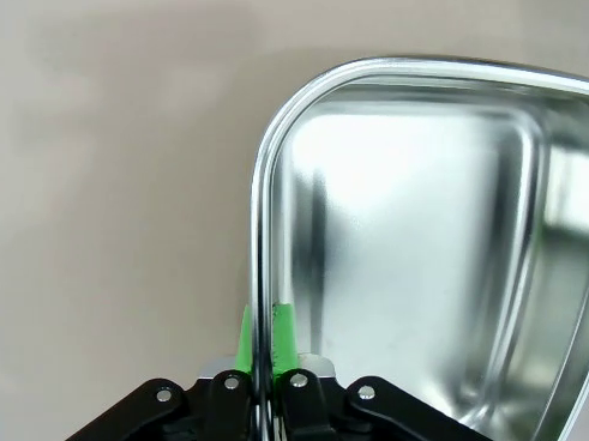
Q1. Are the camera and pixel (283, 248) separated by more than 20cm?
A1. no

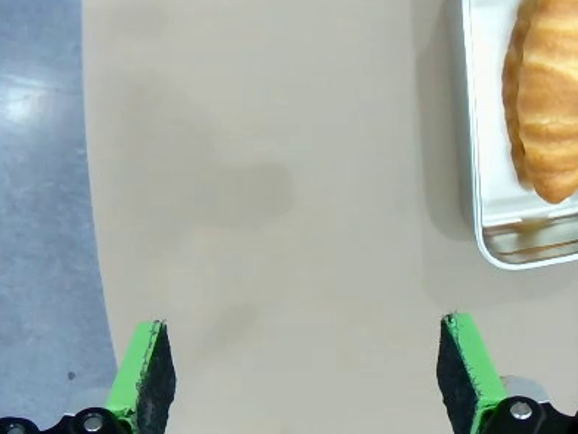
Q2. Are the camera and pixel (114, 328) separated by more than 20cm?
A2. yes

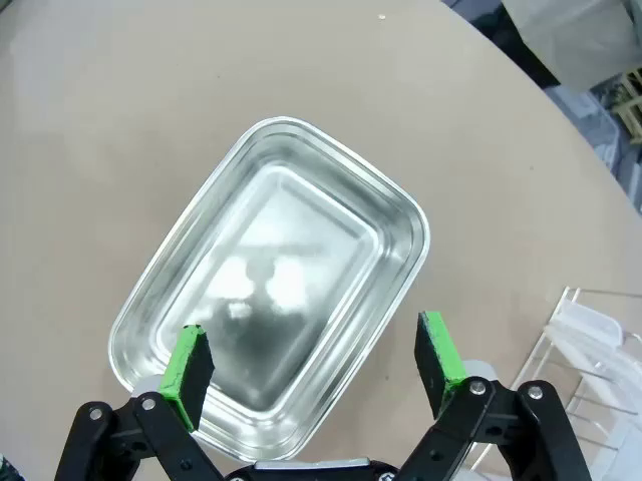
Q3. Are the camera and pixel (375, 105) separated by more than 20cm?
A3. yes

